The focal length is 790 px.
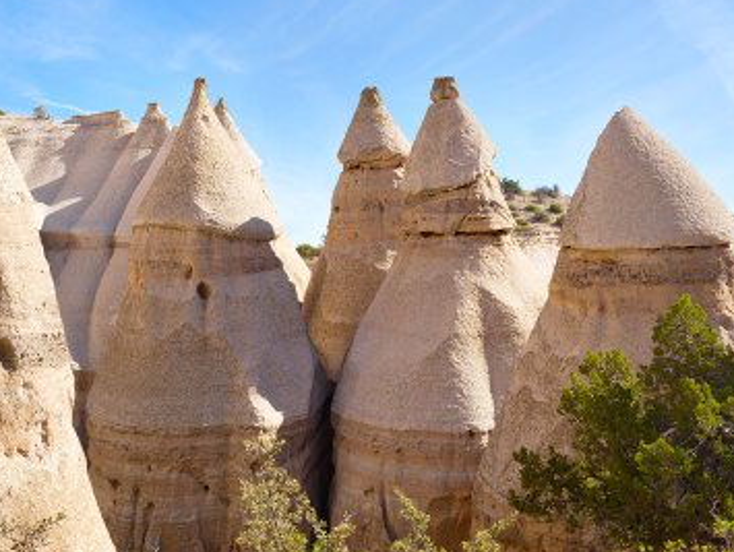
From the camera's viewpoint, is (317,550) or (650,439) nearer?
(317,550)

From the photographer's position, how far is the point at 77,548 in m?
8.25

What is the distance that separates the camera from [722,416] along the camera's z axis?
8798 mm

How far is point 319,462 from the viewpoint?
47.4 feet

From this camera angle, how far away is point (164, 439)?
41.1 ft

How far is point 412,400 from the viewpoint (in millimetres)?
13148

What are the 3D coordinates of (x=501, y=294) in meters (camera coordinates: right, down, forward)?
(2.27, 0.30, 14.21)

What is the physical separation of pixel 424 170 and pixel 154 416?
6.49 meters

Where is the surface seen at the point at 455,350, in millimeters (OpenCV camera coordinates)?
(1412, 1204, 13407)

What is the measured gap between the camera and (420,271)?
14376 millimetres

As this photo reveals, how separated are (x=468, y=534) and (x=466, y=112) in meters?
7.43

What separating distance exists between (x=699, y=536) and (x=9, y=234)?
25.6ft

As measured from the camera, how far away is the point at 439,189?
1448cm

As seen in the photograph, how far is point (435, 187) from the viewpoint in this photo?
14.5 metres

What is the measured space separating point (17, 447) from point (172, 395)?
15.7 feet

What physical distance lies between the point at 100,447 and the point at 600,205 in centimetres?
871

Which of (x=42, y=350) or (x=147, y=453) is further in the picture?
(x=147, y=453)

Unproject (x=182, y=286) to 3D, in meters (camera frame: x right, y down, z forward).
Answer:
(-3.19, 0.18, 13.45)

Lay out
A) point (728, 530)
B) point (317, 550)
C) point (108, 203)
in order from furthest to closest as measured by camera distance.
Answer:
point (108, 203), point (728, 530), point (317, 550)

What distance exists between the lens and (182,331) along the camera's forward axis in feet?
43.0

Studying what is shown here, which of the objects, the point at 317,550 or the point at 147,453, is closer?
the point at 317,550

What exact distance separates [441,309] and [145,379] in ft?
16.8

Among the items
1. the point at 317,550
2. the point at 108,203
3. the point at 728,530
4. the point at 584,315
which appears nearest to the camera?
the point at 317,550
